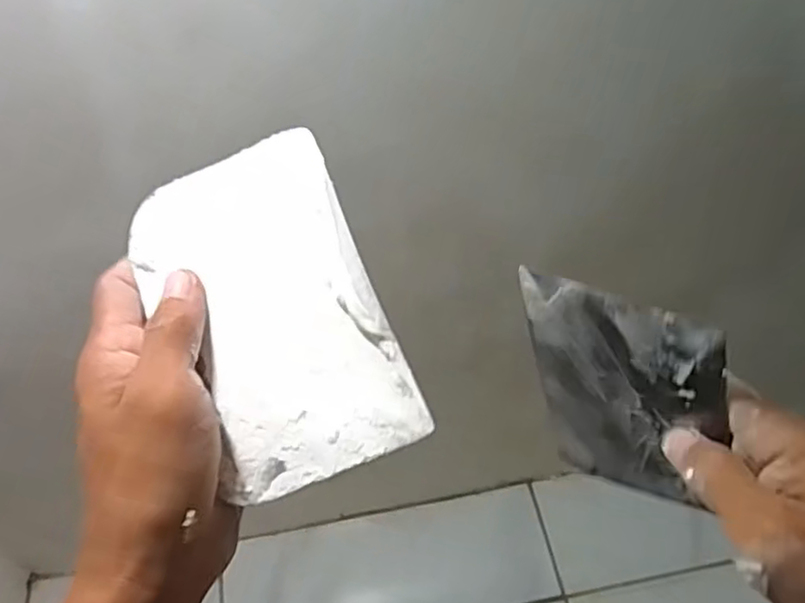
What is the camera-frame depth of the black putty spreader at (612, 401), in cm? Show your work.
Edge pixels: (521, 266), (702, 508)
True size across the view ≈ 14.2 cm
Size in pixels = √((702 - 521)² + (508 - 266)²) = 302 px
Focal length ≈ 670 px
Depth = focal length × true size / size in pixels = 670 × 14.2 / 302 = 31.5 cm
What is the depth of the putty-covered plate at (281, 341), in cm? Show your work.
Edge pixels: (203, 167), (332, 477)
True size across the view ≈ 14.3 cm
Size in pixels = √((332 - 203)² + (477 - 167)²) = 336 px
Depth = focal length × true size / size in pixels = 670 × 14.3 / 336 = 28.5 cm
